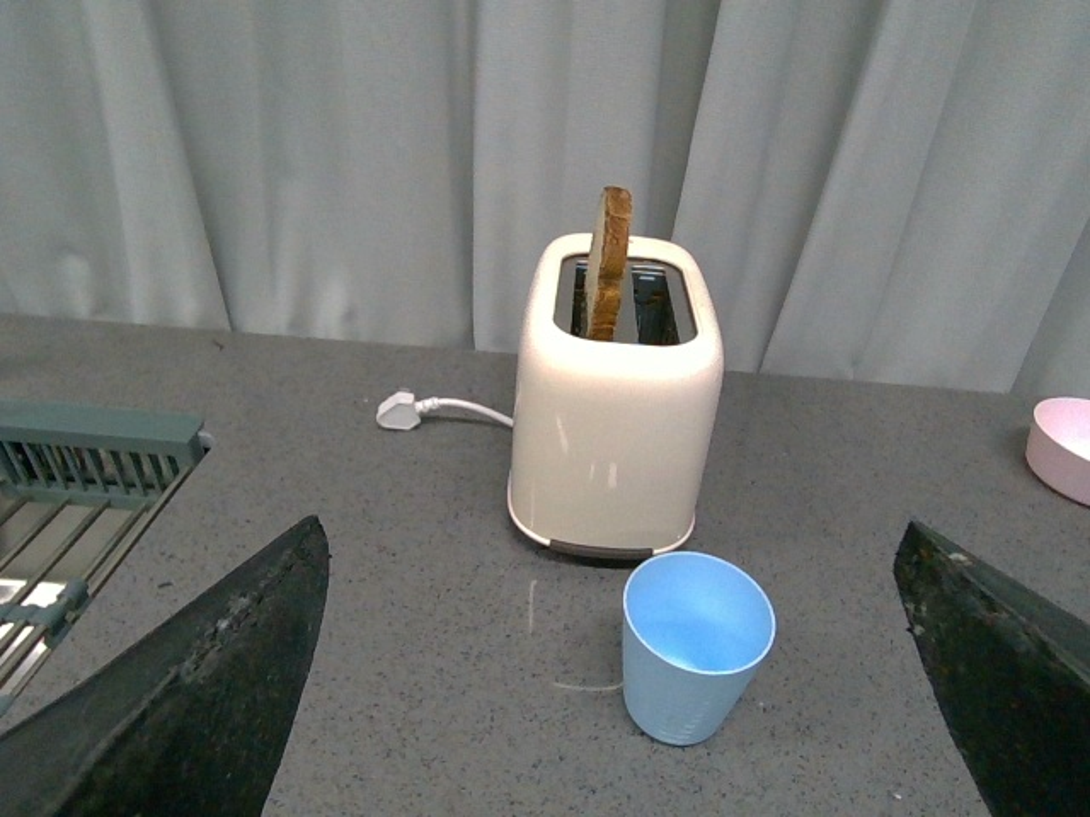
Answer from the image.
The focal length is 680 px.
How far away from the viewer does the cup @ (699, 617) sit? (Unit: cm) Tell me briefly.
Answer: Close to 38.8 cm.
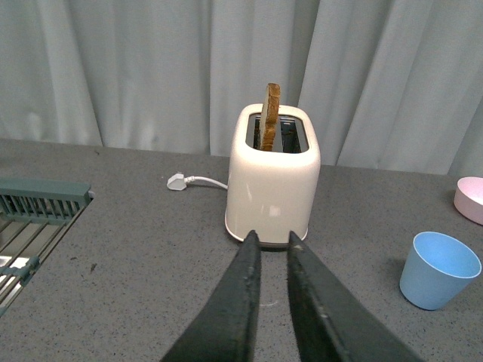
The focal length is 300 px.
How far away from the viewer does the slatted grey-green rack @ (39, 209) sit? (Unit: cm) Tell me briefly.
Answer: Close to 60.0 cm.
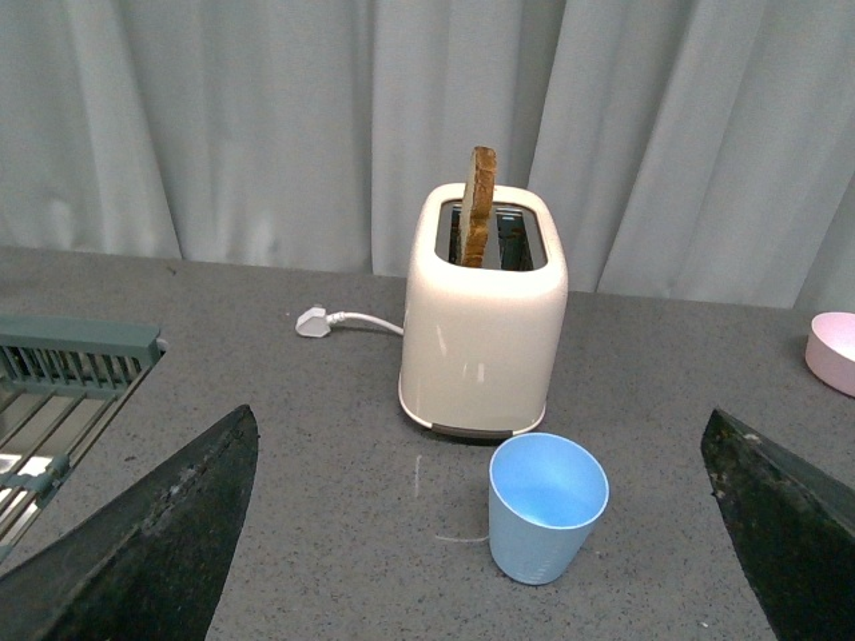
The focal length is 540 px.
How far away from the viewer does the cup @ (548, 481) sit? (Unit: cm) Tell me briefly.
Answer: Close to 38.9 cm.
